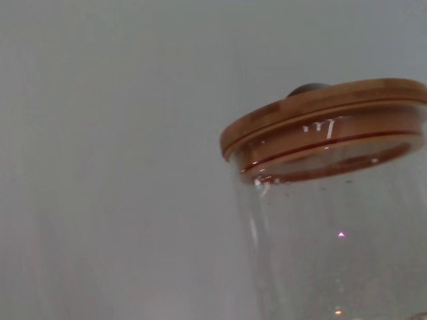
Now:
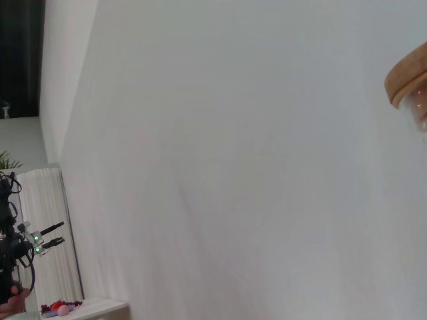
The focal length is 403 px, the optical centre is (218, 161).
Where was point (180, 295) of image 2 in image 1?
out of view
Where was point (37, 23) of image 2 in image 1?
out of view
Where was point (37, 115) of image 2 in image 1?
out of view
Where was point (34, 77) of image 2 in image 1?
out of view
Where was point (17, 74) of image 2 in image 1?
out of view
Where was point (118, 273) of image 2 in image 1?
out of view
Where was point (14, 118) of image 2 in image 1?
out of view
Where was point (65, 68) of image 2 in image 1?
out of view
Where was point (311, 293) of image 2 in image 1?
out of view
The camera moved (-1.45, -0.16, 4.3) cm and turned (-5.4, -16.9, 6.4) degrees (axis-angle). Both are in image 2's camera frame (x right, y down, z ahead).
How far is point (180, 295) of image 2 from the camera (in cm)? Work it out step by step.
Match in image 1: out of view, so can't triangulate
Estimated depth: about 132.3 cm
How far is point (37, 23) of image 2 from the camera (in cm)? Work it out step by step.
Match in image 1: out of view, so can't triangulate
Estimated depth: about 387.7 cm
